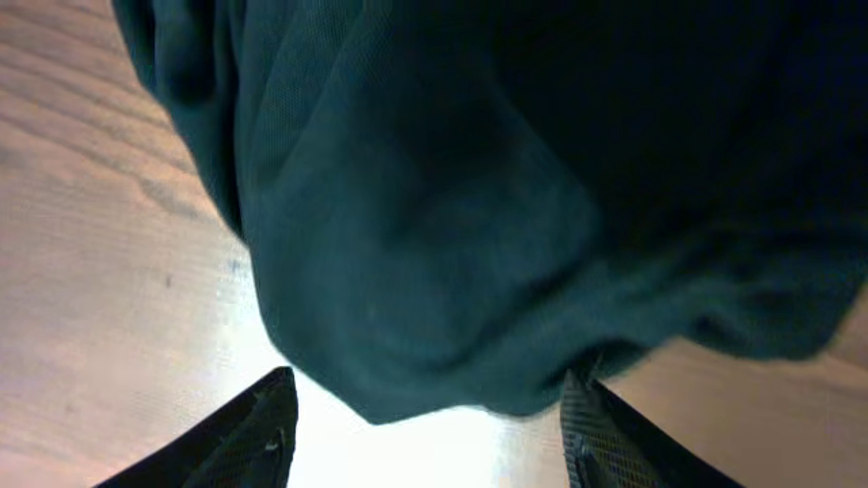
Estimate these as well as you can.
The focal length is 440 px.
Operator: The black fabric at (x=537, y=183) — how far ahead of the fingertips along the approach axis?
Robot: The approach-axis offset between the TCP and the black fabric at (x=537, y=183) is 5.2 cm.
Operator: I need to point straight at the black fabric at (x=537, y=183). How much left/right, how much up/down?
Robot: Lining the jaws up with the black fabric at (x=537, y=183) requires a translation of 3.1 cm to the right and 3.3 cm up.
